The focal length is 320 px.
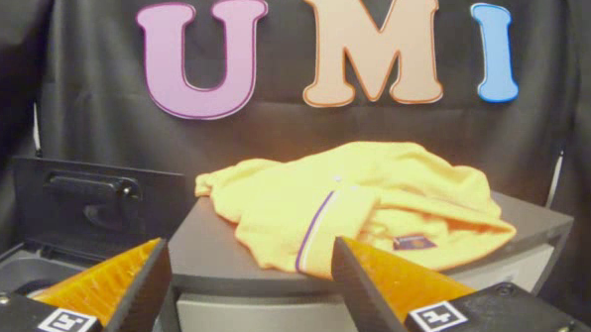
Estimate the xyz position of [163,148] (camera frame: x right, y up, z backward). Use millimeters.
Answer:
(-299, 40, -695)

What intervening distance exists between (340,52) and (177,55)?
356mm

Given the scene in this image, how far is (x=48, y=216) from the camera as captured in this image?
0.466m

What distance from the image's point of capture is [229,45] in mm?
628

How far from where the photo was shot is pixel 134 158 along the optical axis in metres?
0.693

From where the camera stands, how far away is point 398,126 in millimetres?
709

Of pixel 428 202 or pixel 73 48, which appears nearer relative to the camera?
pixel 428 202

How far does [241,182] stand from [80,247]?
399 millimetres

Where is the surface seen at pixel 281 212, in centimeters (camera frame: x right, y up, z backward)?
(-1.0, -4.1, -24.3)

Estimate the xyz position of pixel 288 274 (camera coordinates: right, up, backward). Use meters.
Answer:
(-0.003, -0.080, -0.199)

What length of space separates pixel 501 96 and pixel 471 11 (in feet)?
0.846

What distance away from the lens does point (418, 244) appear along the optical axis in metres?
0.217

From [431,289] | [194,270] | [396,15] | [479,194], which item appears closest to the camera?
[431,289]

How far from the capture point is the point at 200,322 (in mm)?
199

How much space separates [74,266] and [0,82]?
442 millimetres

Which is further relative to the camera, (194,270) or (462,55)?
(462,55)

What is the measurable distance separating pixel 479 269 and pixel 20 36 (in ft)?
2.719

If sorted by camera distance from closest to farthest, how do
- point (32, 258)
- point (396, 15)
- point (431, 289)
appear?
point (431, 289)
point (32, 258)
point (396, 15)

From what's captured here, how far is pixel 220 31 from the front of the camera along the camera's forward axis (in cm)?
62.1

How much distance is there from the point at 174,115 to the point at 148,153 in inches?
4.71

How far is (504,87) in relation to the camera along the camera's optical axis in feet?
2.291

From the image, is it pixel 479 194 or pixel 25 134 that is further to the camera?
pixel 25 134

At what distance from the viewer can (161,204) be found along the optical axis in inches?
19.14
